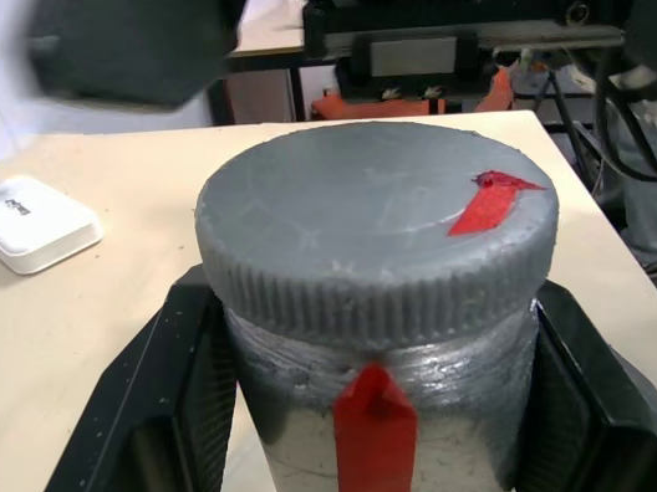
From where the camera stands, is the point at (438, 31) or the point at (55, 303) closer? the point at (438, 31)
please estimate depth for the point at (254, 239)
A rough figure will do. 6 cm
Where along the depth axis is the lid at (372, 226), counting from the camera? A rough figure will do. 6 cm
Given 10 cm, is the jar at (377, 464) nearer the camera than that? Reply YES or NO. YES
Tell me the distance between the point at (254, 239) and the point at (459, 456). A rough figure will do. 4 cm
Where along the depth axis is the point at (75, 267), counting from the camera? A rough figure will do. 40 cm
